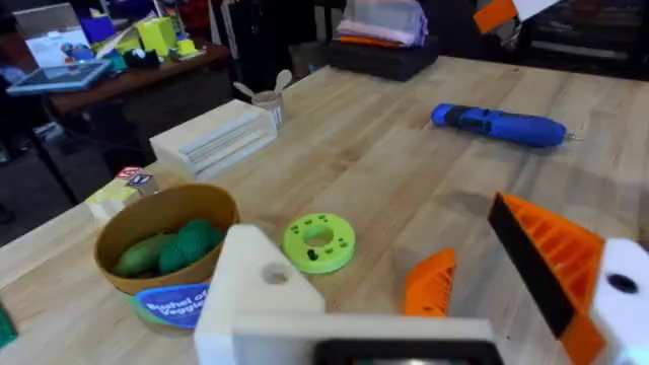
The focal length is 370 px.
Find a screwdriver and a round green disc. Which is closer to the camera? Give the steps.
Screwdriver: pixel (532, 131), depth ~ 57.3 cm
Round green disc: pixel (318, 243), depth ~ 46.1 cm
Compare the depths: 46.1 < 57.3
Closer: round green disc
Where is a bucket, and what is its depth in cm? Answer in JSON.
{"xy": [165, 297], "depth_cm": 33.0}
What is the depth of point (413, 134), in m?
0.662
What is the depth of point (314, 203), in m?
0.534
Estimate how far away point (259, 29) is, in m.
2.095
